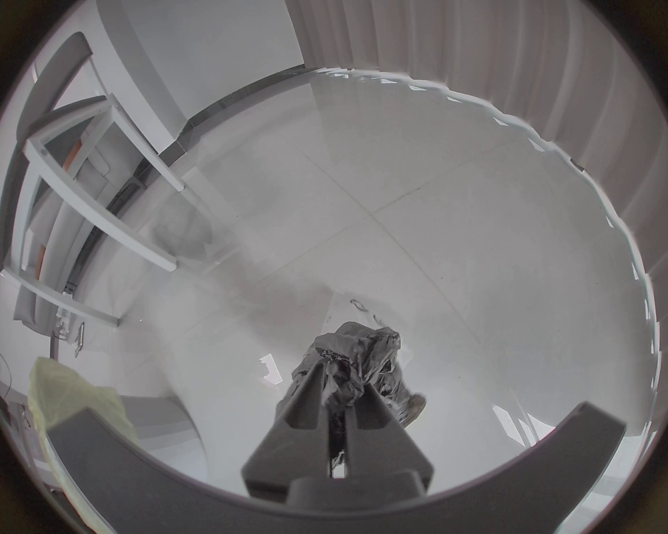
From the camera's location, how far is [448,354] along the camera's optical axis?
180 millimetres

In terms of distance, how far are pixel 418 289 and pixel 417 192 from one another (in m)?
0.18

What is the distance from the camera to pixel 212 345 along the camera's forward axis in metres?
0.24

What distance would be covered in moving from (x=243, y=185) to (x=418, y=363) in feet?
1.65

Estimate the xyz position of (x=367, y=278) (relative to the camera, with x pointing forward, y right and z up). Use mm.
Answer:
(239, 47, -15)

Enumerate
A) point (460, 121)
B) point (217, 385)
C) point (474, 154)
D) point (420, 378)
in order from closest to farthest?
point (420, 378) → point (217, 385) → point (474, 154) → point (460, 121)

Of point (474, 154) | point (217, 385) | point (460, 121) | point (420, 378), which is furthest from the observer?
point (460, 121)

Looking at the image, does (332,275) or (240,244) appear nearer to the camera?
(332,275)

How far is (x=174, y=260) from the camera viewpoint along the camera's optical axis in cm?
32.2

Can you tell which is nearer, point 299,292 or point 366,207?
point 299,292

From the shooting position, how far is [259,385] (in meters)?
0.20

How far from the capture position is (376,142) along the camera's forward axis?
0.37 meters

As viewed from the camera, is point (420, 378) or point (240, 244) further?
point (240, 244)

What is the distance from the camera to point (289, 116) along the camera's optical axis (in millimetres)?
566

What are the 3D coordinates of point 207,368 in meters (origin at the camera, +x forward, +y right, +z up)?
(0.225, -0.198, -0.159)

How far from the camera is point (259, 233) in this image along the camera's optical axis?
313 millimetres

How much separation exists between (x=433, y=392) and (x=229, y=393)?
0.890 ft

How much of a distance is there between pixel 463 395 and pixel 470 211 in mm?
274

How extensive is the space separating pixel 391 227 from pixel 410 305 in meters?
0.12

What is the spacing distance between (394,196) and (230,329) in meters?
0.35

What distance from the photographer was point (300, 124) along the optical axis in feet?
1.65

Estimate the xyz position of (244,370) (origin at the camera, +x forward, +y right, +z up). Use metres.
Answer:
(0.217, -0.126, -0.145)

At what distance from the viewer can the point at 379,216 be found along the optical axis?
0.912ft
